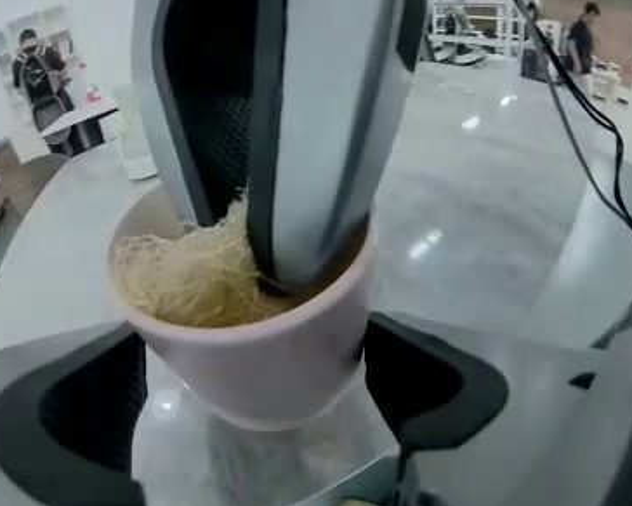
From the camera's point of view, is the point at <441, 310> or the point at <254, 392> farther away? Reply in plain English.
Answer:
For the point at <254, 392> versus the point at <441, 310>, the deeper object is the point at <441, 310>.
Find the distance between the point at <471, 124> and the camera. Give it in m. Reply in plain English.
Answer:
The camera is separated from the point at <471, 124> by 0.334 m.
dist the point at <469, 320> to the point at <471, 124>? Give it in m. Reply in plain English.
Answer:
The vector from the point at <469, 320> to the point at <471, 124> has a length of 0.314 m.
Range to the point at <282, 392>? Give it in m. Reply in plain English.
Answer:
Looking through the camera, the point at <282, 392> is about 0.073 m away.
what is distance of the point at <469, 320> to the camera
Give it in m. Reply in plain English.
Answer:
Judging by eye, the point at <469, 320> is 0.150 m from the camera.
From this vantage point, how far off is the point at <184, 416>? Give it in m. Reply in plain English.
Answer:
The point at <184, 416> appears at a camera distance of 0.111 m.
